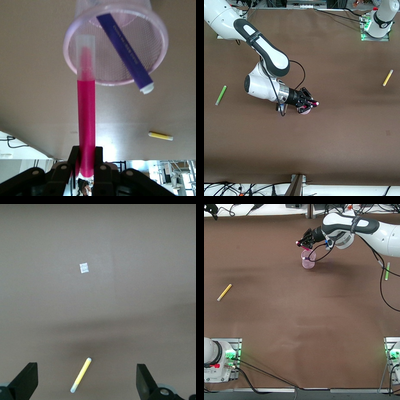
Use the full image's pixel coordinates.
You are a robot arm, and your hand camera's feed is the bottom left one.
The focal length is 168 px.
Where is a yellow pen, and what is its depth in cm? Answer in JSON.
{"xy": [81, 374], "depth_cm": 56.0}
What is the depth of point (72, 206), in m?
0.51
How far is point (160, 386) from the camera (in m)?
0.56
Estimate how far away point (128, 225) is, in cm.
51.8
